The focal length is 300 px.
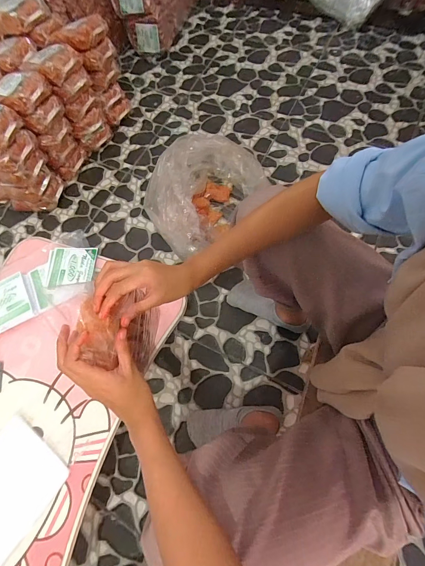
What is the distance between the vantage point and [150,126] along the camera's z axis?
3.344 ft

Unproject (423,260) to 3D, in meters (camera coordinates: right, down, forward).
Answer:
(0.172, -0.019, 0.249)

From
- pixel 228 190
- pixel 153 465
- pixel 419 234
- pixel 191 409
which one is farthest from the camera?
pixel 228 190

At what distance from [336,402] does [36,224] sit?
94.7 centimetres

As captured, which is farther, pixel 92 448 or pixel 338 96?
pixel 338 96

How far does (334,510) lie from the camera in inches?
13.89

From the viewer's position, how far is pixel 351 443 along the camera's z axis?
409 millimetres

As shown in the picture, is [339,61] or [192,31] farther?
[192,31]

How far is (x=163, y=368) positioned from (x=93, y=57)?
36.49 inches

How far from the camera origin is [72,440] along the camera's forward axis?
0.48 meters

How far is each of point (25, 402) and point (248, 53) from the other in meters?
1.28

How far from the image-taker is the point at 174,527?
0.28 metres

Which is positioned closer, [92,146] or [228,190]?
[228,190]

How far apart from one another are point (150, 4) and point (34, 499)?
1.39 metres

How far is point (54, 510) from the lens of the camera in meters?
0.45

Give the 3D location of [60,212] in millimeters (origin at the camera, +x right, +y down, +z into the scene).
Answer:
(-487, -228, 923)

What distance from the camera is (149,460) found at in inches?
12.93

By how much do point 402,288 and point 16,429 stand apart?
58.0 centimetres

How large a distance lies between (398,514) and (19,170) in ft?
3.37

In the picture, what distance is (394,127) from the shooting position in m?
0.87

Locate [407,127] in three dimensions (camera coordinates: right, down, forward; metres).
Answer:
(0.570, -0.459, 0.868)

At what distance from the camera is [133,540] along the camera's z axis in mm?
621

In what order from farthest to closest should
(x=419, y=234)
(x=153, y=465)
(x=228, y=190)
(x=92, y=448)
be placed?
(x=228, y=190) > (x=92, y=448) > (x=153, y=465) > (x=419, y=234)
